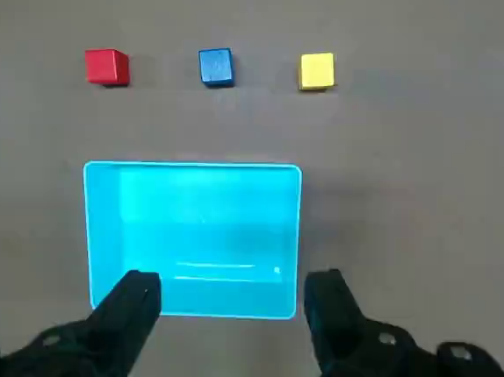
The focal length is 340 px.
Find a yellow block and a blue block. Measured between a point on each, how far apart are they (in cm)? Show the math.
Yellow block: at (317, 66), depth ~ 51.7 cm
Blue block: at (215, 60), depth ~ 52.2 cm
Difference in the image plane ~ 15.6 cm
Depth difference = 52.2 - 51.7 = 0.5 cm
Distance = sqrt(difference in the image plane**2 + depth difference**2) = sqrt(15.6**2 + 0.5**2) = 15.6 cm
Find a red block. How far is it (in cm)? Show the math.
Location: (106, 63)
Edges: (86, 67), (128, 67)
Size in the image = 128 - 86 = 42 px
Actual size ~ 6.3 cm
Depth = focal length * actual size / size in the image = 340 * 6.3 / 42 = 51.0 cm
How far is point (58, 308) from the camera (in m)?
0.638
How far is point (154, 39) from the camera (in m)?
0.566
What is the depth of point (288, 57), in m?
0.564
